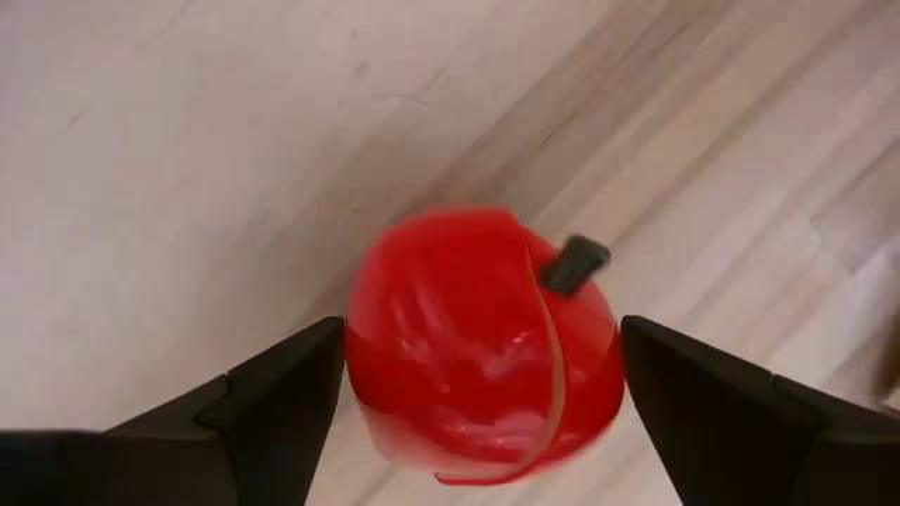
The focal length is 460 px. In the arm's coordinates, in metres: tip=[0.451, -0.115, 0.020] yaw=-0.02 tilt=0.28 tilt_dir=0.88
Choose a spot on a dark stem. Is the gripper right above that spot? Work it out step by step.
Dark stem: pixel (574, 264)
Going straight down, the gripper lands at: (491, 334)
Gap right in the image ≈ 0.012 m
Gap up in the image ≈ 0.019 m
Image right, in the arm's axes = (cos(yaw), sin(yaw)) = (cos(-0.02), sin(-0.02)) = (1.000, -0.020)
Image up, in the arm's axes = (-sin(yaw), cos(yaw)) = (0.020, 1.000)
Move = gap right × image right + gap up × image up = 0.012 × (1.000, -0.020) + 0.019 × (0.020, 1.000) = (0.012, 0.019) m
Goal = tip + move = (0.451, -0.115) + (0.012, 0.019) = (0.463, -0.096) m
Distance to move = √(0.012² + 0.019²) = 0.022 m
Lined up (within 0.02 m)? 0.022 ≥ 0.02, so no
